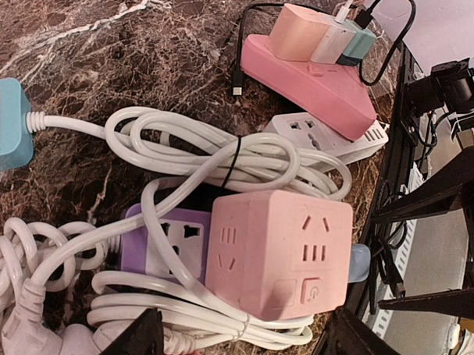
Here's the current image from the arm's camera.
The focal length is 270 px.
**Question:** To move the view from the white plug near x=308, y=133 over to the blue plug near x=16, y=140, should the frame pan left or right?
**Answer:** left

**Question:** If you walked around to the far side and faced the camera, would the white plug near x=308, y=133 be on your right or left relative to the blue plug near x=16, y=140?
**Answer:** left

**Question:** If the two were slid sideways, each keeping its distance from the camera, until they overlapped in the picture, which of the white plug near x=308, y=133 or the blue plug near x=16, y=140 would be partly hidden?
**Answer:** the white plug

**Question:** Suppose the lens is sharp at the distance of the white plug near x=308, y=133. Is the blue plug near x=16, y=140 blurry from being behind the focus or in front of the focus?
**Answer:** in front of the focus

